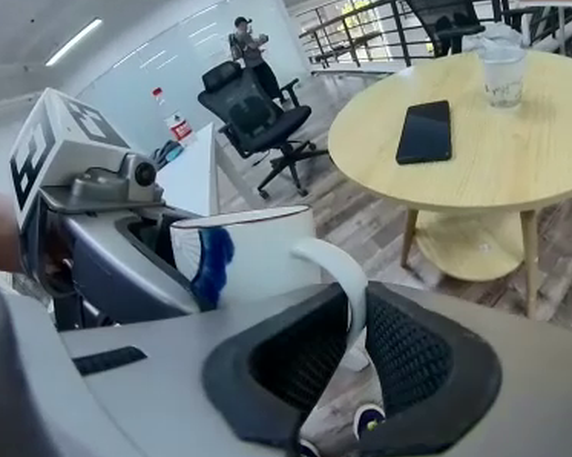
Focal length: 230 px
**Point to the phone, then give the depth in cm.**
(x=427, y=131), 27.7 cm

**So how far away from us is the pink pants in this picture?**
Not in view

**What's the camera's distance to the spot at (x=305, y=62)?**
466.1 cm

